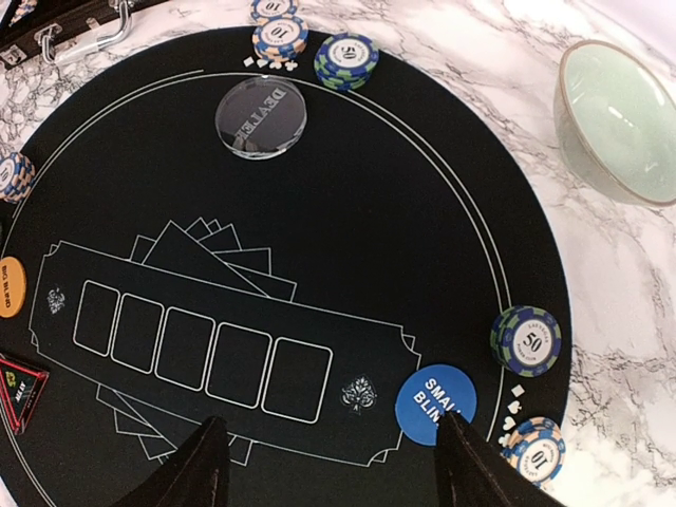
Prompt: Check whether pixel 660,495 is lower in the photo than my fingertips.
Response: Yes.

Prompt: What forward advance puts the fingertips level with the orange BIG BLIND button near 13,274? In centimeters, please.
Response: 12.4 cm along the approach axis.

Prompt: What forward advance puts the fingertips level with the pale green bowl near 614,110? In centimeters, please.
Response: 15.6 cm along the approach axis.

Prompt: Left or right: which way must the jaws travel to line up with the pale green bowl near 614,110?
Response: Right, I think.

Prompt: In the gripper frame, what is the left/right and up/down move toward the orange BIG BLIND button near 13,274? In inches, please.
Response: The gripper should go 9.9 in left and 0.9 in down.

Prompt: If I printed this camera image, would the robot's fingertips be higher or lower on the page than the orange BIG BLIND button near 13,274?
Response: In the camera image, the robot's fingertips appear lower than the orange BIG BLIND button near 13,274.

